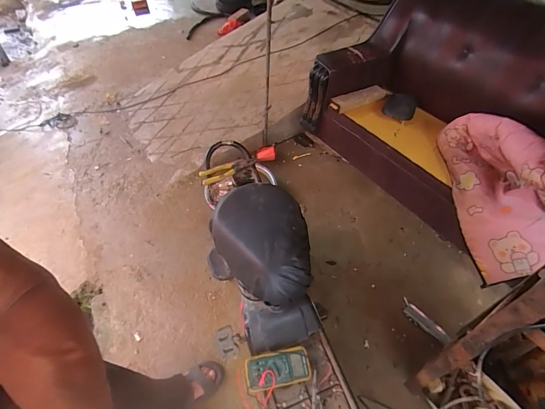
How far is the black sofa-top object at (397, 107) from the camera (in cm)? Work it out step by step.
Edge pixels: (382, 107), (416, 107)
Actual span ≈ 18.8 cm
Span in the image = 416 - 382 = 34 px
Focal length ≈ 320 px
Depth = focal length · actual span / span in the image = 320 · 18.8 / 34 = 176.9 cm
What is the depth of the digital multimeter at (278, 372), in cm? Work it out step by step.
Edge pixels: (245, 376), (309, 362)
Actual span ≈ 20.0 cm
Span in the image = √((309 - 245)² + (376 - 362)²) = 66 px
Depth = focal length · actual span / span in the image = 320 · 20.0 / 66 = 97.0 cm
